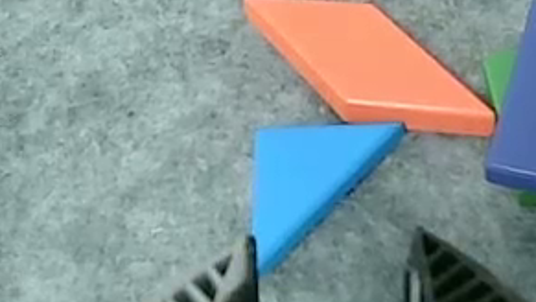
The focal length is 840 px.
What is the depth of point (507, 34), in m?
0.19
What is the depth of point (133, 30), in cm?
20.5
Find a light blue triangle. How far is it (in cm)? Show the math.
Location: (308, 179)
Endpoints: (261, 129), (337, 205)
Apparent size = sqrt((337 - 261)^2 + (205 - 129)^2) = 107 px
Physical size ≈ 2.5 cm
Distance from the camera = focal length * physical size / apparent size = 840 * 2.5 / 107 = 19.6 cm
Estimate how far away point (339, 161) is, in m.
0.18
